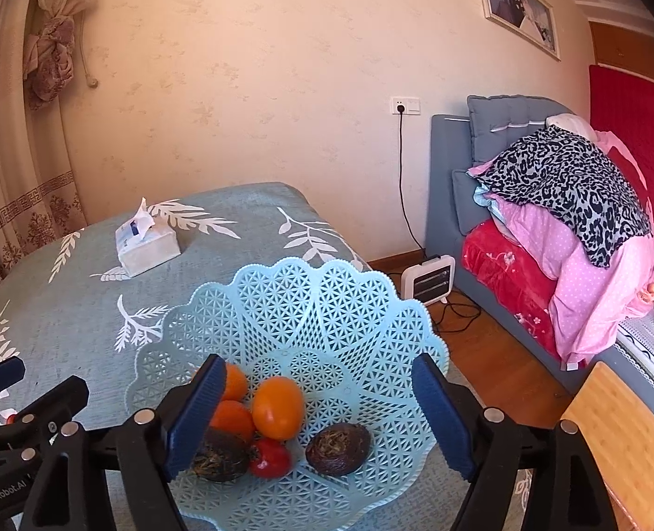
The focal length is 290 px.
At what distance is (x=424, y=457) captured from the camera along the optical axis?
11.1cm

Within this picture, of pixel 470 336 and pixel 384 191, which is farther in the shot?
pixel 384 191

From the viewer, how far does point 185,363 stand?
20.3cm

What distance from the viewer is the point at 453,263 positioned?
131.7 centimetres

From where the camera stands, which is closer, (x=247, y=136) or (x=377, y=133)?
(x=247, y=136)

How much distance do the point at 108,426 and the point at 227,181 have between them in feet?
3.599

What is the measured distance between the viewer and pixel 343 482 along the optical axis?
0.427 feet

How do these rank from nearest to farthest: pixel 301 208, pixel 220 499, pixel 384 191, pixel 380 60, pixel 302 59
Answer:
pixel 220 499
pixel 301 208
pixel 302 59
pixel 380 60
pixel 384 191

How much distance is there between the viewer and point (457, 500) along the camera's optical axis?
0.378 feet

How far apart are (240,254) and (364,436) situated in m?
0.298

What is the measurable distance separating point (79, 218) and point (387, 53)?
5.087ft

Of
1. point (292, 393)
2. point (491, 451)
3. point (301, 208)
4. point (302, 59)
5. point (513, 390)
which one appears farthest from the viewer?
point (302, 59)

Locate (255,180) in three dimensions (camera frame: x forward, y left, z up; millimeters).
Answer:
(1160, 299, 366)

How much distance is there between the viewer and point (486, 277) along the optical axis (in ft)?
3.909

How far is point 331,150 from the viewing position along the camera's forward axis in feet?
3.995

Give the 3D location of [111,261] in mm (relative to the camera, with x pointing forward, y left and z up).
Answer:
(396, 373, 13)

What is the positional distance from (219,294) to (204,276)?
0.407 feet

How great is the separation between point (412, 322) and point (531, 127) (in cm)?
173.5

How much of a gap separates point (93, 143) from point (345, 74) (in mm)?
1114

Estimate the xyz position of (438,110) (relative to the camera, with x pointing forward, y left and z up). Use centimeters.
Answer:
(128.9, -59.8, 83.4)

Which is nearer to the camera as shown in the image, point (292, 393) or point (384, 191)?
point (292, 393)

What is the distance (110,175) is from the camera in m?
0.896

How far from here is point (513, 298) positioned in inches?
41.28
